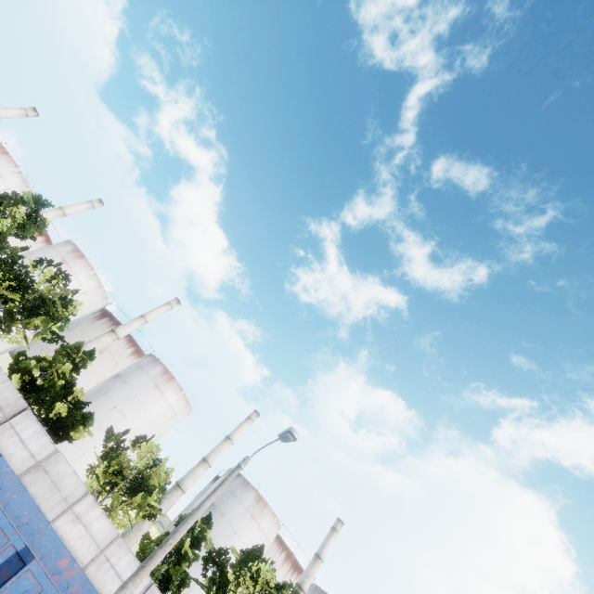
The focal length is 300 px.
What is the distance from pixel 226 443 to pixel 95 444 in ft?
61.5

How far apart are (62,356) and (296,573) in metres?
87.9

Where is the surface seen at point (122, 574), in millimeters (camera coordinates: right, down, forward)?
(-9319, 14807, 15820)

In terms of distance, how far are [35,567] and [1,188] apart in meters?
62.3

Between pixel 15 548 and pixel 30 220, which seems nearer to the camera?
pixel 15 548

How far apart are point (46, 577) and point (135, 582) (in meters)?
3.84

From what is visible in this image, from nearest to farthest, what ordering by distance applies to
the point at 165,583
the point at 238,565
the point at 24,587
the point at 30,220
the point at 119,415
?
the point at 24,587 < the point at 165,583 < the point at 238,565 < the point at 30,220 < the point at 119,415

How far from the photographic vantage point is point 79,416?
20.9m

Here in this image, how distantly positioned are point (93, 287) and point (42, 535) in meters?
44.7

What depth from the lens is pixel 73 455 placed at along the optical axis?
127ft

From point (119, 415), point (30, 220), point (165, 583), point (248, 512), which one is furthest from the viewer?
point (248, 512)

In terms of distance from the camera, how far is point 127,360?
259 ft

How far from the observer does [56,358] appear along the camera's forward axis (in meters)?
24.1

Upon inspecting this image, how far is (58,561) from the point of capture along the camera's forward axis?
13148mm

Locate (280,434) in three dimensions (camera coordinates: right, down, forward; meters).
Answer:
(-0.61, 5.21, 11.23)

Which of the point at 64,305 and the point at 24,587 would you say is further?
the point at 64,305

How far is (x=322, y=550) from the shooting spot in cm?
4906

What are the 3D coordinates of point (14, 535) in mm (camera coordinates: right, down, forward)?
(-9605, 8091, 10094)

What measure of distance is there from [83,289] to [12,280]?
33777mm

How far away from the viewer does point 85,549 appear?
15562 millimetres

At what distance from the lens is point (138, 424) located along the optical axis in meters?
43.8

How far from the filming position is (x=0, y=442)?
51.1ft

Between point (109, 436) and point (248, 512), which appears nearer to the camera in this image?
point (109, 436)
